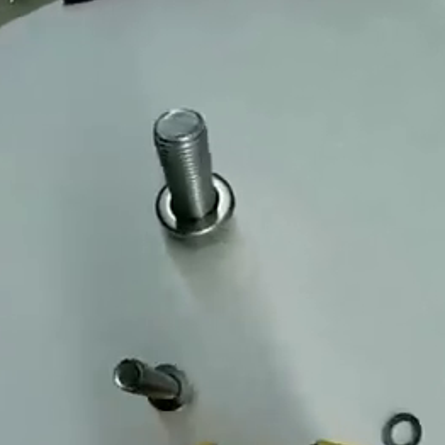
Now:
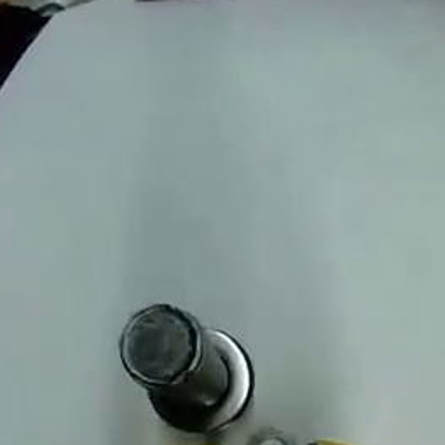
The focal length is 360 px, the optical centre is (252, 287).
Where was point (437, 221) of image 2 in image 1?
[341, 101]
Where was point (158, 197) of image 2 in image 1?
[133, 125]
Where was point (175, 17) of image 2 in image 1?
[106, 13]
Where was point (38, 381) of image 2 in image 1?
[63, 270]
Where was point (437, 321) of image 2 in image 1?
[357, 157]
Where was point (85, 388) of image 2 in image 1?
[106, 258]
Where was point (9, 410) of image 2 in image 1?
[40, 304]
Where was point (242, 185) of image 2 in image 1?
[193, 105]
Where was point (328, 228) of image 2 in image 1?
[262, 117]
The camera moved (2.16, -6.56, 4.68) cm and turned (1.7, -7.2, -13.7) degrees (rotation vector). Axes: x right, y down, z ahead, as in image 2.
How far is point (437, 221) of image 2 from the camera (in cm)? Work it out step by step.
Match in image 1: (341, 101)
Lens distortion: too large to triangulate
Depth by eye: about 15.9 cm
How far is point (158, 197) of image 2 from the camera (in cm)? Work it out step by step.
Match in image 1: (133, 125)
Lens distortion: too large to triangulate
Depth by eye: about 16.8 cm
